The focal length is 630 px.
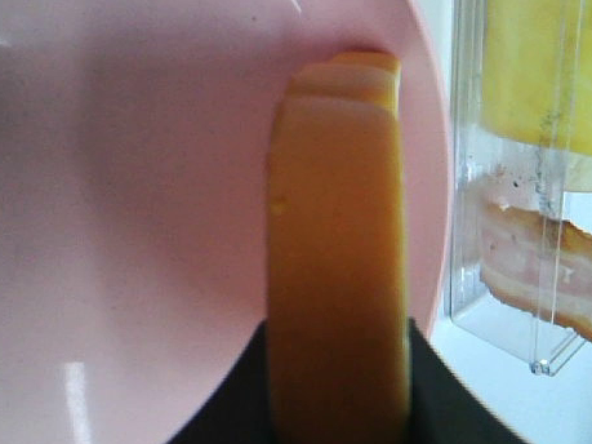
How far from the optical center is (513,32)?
0.236 m

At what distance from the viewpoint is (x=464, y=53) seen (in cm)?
25.5

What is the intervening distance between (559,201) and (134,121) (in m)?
0.162

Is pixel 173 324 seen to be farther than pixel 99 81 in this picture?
Yes

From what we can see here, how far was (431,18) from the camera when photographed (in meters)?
0.239

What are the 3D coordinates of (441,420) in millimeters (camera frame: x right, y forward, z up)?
(19, 82, -25)

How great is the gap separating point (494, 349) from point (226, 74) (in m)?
0.249

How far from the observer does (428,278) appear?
0.222m

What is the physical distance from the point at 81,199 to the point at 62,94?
2.4 cm

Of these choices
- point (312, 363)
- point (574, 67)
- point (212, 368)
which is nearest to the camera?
point (312, 363)

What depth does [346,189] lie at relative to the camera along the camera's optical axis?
0.086 metres

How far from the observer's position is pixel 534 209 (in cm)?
24.7

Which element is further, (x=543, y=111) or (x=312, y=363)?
(x=543, y=111)

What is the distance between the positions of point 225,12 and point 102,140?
4.5cm

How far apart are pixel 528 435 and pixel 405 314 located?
1.253 ft

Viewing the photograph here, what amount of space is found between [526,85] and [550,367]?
0.118m

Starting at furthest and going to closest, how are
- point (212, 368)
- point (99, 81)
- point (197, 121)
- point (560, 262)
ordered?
1. point (560, 262)
2. point (212, 368)
3. point (197, 121)
4. point (99, 81)

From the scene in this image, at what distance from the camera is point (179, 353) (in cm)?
18.2

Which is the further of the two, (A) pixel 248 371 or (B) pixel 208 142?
(B) pixel 208 142

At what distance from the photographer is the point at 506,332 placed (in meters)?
0.277

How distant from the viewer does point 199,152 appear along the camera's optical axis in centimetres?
17.0

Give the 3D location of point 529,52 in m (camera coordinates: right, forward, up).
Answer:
(0.087, 0.231, 0.063)

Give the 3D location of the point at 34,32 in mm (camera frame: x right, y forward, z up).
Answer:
(-53, 133, 39)
